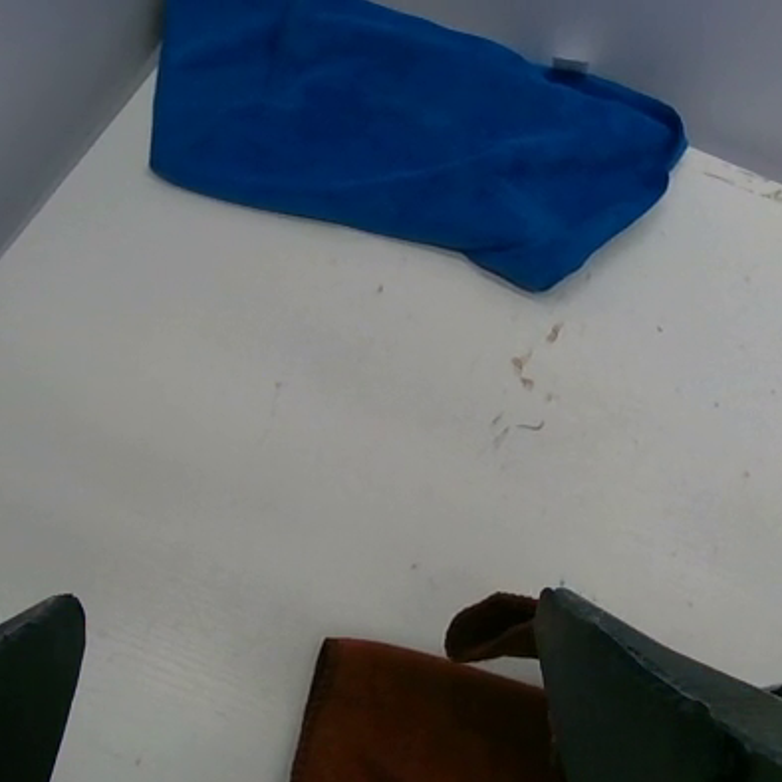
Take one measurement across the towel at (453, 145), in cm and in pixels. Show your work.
Physical size ≈ 33.3 cm
Edges: (162, 59), (652, 205)
Apparent size = sqrt((652 - 162)^2 + (205 - 59)^2) = 511 px
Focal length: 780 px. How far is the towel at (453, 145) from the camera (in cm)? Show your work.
Distance from the camera = focal length * physical size / apparent size = 780 * 33.3 / 511 = 50.8 cm
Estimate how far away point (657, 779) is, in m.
0.094
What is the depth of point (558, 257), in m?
0.459
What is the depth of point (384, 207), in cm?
46.8
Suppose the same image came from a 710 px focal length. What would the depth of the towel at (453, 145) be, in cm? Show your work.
Distance from the camera = focal length * physical size / apparent size = 710 * 33.3 / 511 = 46.3 cm
